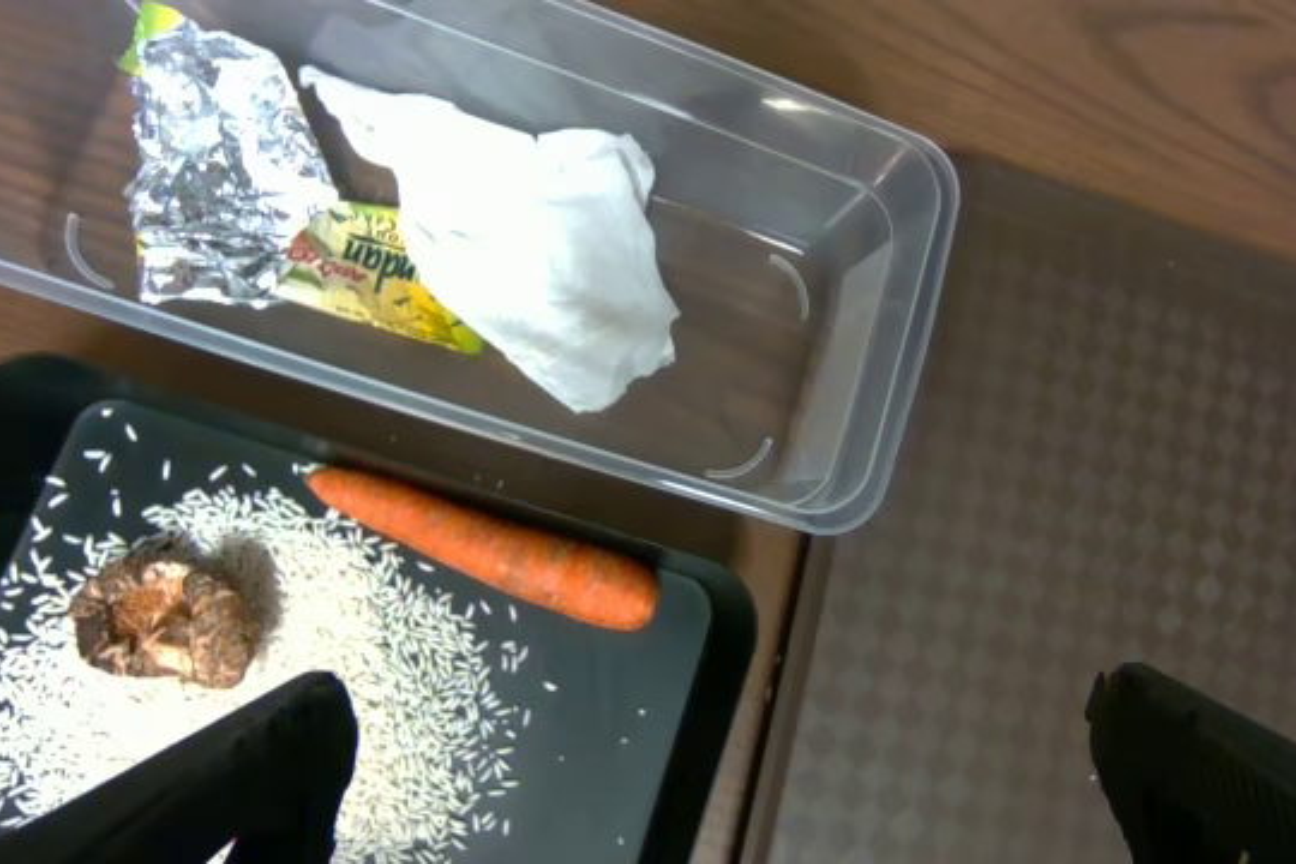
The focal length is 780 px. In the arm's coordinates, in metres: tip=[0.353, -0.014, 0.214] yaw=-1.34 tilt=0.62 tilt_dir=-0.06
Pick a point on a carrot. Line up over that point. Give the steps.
Carrot: at (562, 574)
Spot straight below the gripper: (615, 593)
Error right in the image ≈ -0.020 m
Error up in the image ≈ 0.007 m
Image right, in the arm's axes = (cos(yaw), sin(yaw)) = (cos(-1.34), sin(-1.34)) = (0.229, -0.973)
Image up, in the arm's axes = (-sin(yaw), cos(yaw)) = (0.973, 0.229)
Move = error right × image right + error up × image up = -0.020 × (0.229, -0.973) + 0.007 × (0.973, 0.229) = (0.002, 0.021) m
New position = tip + move = (0.353, -0.014) + (0.002, 0.021) = (0.355, 0.007) m
Length of the move = √(0.002² + 0.021²) = 0.021 m
Lined up to begin with (within 0.02 m)? 0.021 ≥ 0.02, so no
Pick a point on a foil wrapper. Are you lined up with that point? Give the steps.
Foil wrapper: at (231, 188)
Spot straight below the gripper: (615, 593)
Error right in the image ≈ -0.144 m
Error up in the image ≈ 0.145 m
Image right, in the arm's axes = (cos(yaw), sin(yaw)) = (cos(-1.34), sin(-1.34)) = (0.229, -0.973)
Image up, in the arm's axes = (-sin(yaw), cos(yaw)) = (0.973, 0.229)
Move = error right × image right + error up × image up = -0.144 × (0.229, -0.973) + 0.145 × (0.973, 0.229) = (0.108, 0.173) m
New position = tip + move = (0.353, -0.014) + (0.108, 0.173) = (0.461, 0.159) m
Length of the move = √(0.108² + 0.173²) = 0.204 m
Lined up (within 0.02 m)? 0.204 ≥ 0.02, so no
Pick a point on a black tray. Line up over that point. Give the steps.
Black tray: at (632, 721)
Spot straight below the gripper: (615, 593)
Error right in the image ≈ 0.009 m
Error up in the image ≈ -0.052 m
Image right, in the arm's axes = (cos(yaw), sin(yaw)) = (cos(-1.34), sin(-1.34)) = (0.229, -0.973)
Image up, in the arm's axes = (-sin(yaw), cos(yaw)) = (0.973, 0.229)
Move = error right × image right + error up × image up = 0.009 × (0.229, -0.973) + (-0.052) × (0.973, 0.229) = (-0.049, -0.021) m
New position = tip + move = (0.353, -0.014) + (-0.049, -0.021) = (0.304, -0.035) m
Length of the move = √((-0.049)² + (-0.021)²) = 0.053 m
Lined up to begin with (within 0.02 m)? 0.053 ≥ 0.02, so no
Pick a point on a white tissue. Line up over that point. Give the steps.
White tissue: at (531, 243)
Spot straight below the gripper: (615, 593)
Error right in the image ≈ -0.036 m
Error up in the image ≈ 0.129 m
Image right, in the arm's axes = (cos(yaw), sin(yaw)) = (cos(-1.34), sin(-1.34)) = (0.229, -0.973)
Image up, in the arm's axes = (-sin(yaw), cos(yaw)) = (0.973, 0.229)
Move = error right × image right + error up × image up = -0.036 × (0.229, -0.973) + 0.129 × (0.973, 0.229) = (0.117, 0.065) m
New position = tip + move = (0.353, -0.014) + (0.117, 0.065) = (0.470, 0.051) m
Length of the move = √(0.117² + 0.065²) = 0.134 m
Lined up to begin with (within 0.02 m)? 0.134 ≥ 0.02, so no
